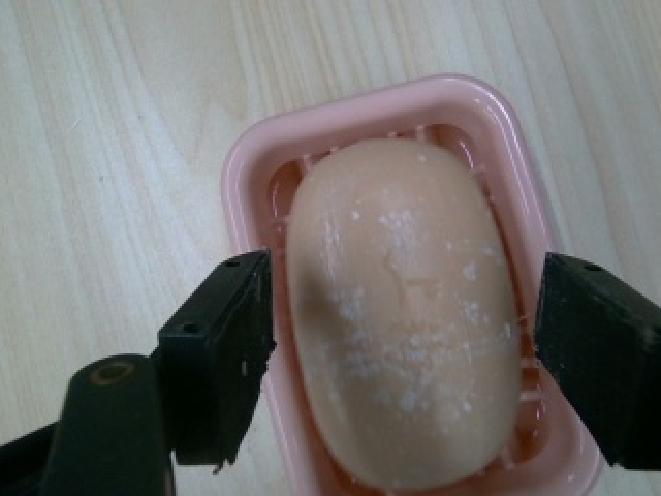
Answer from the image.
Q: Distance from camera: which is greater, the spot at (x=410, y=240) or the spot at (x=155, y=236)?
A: The spot at (x=155, y=236).
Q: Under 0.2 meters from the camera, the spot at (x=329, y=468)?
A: Yes.
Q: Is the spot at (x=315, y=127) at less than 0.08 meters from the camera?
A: No.
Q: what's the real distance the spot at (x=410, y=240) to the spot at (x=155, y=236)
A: About 0.096 meters.
